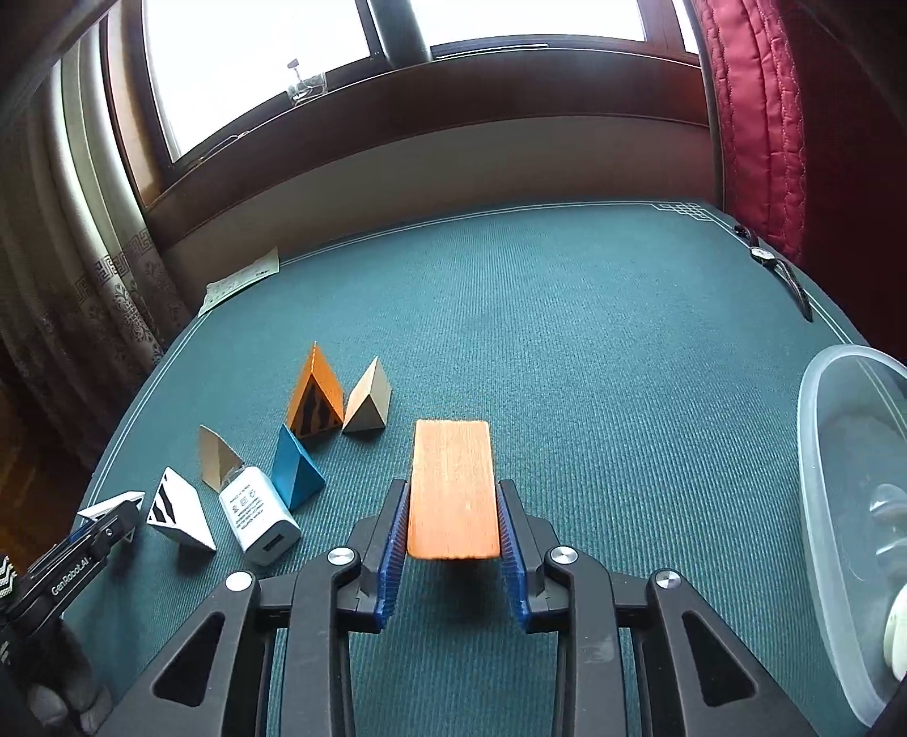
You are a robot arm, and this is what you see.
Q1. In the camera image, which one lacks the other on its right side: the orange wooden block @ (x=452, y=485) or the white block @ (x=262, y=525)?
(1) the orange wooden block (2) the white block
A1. 1

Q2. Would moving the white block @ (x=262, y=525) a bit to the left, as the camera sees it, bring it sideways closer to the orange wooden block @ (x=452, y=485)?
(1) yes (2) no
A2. 2

